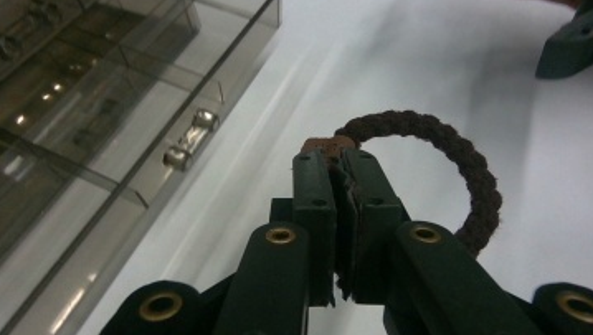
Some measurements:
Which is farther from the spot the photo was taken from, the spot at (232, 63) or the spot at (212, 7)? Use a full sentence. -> Between the spot at (232, 63) and the spot at (212, 7), the greater distance from the camera belongs to the spot at (212, 7).
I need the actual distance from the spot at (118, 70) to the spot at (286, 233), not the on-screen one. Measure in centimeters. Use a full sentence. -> Between the spot at (118, 70) and the spot at (286, 233), the distance is 19.0 cm.
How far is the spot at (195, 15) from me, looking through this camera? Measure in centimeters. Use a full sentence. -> The estimated depth of the spot at (195, 15) from the camera is 25.9 cm.
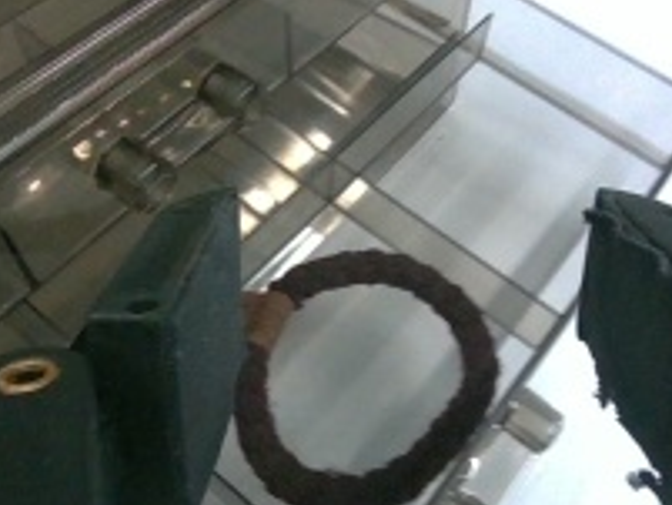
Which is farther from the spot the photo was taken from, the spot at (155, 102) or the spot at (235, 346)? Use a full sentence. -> Between the spot at (155, 102) and the spot at (235, 346), the greater distance from the camera belongs to the spot at (155, 102).
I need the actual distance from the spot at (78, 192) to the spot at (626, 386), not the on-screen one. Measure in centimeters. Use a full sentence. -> Between the spot at (78, 192) and the spot at (626, 386), the distance is 9.3 cm.
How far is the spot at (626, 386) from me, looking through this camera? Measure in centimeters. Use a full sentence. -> The estimated depth of the spot at (626, 386) from the camera is 9.3 cm.
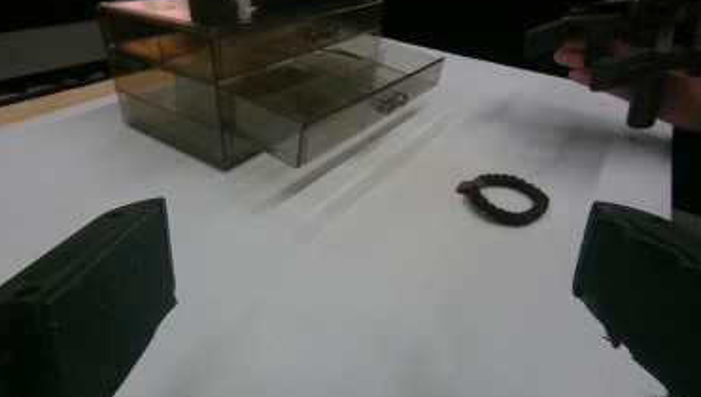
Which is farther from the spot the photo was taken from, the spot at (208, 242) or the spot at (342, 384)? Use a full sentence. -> Between the spot at (208, 242) and the spot at (342, 384), the greater distance from the camera belongs to the spot at (208, 242).
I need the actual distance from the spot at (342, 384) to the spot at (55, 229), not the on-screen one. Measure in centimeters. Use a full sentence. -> Between the spot at (342, 384) and the spot at (55, 229), the distance is 20.2 cm.
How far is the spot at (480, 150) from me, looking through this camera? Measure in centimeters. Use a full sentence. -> The estimated depth of the spot at (480, 150) from the camera is 37.9 cm.
